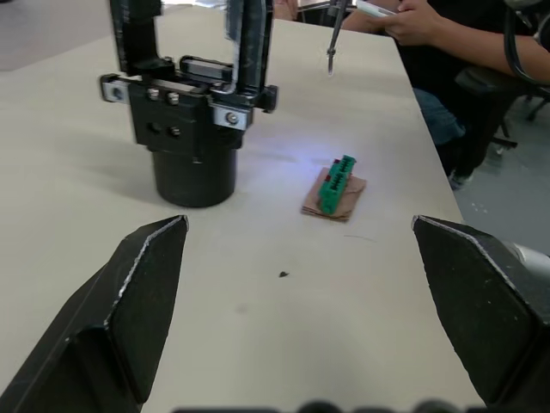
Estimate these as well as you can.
The z-distance from the camera to the spot at <149, 72> is 17.0 centimeters.
Measured from the camera, the closer of the spot at <546, 44> and the spot at <408, 110> is the spot at <546, 44>.
Depth-wise, the spot at <375, 211> exceeds the spot at <507, 283> by 14.1 centimeters.
